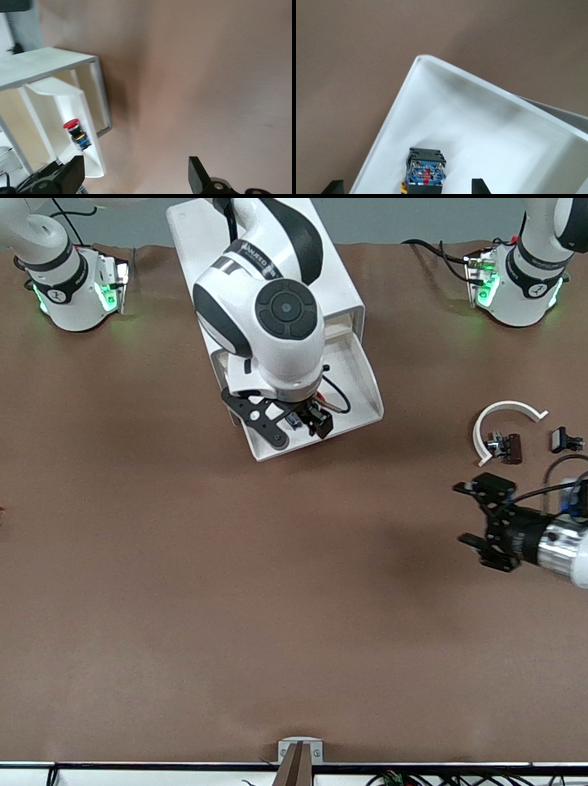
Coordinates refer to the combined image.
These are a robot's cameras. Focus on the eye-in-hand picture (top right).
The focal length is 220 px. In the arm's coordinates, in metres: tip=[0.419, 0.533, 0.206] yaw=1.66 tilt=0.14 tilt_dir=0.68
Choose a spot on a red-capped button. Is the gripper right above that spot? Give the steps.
Red-capped button: at (424, 193)
Where the gripper would land: (406, 152)
Gap right in the picture ≈ 0.015 m
Gap up in the picture ≈ -0.031 m
Picture right, in the arm's axes = (cos(yaw), sin(yaw)) = (cos(1.66), sin(1.66)) = (-0.089, 0.996)
Picture up, in the arm's axes = (-sin(yaw), cos(yaw)) = (-0.996, -0.089)
Move = gap right * picture right + gap up * picture up = 0.015 * (-0.089, 0.996) + (-0.031) * (-0.996, -0.089) = (0.030, 0.018) m
Target = tip + move = (0.419, 0.533) + (0.030, 0.018) = (0.449, 0.551) m
Distance to move = sqrt(0.030^2 + 0.018^2) = 0.035 m
Lined up (within 0.02 m)? 0.035 >= 0.02, so no
